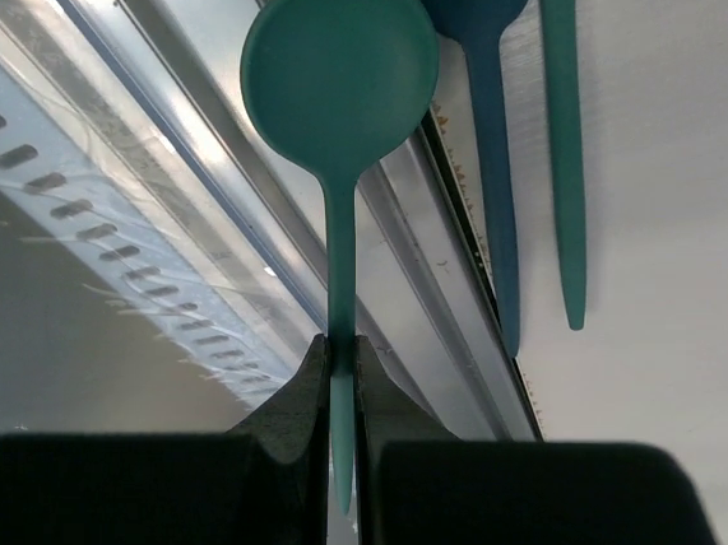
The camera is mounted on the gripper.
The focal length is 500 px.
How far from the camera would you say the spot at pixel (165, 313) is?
roughly 20.3 cm
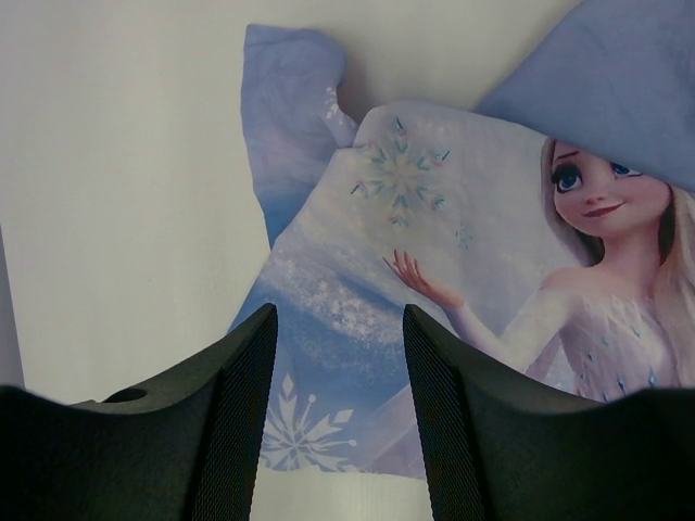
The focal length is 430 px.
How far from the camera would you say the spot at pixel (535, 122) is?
roughly 26.9 cm
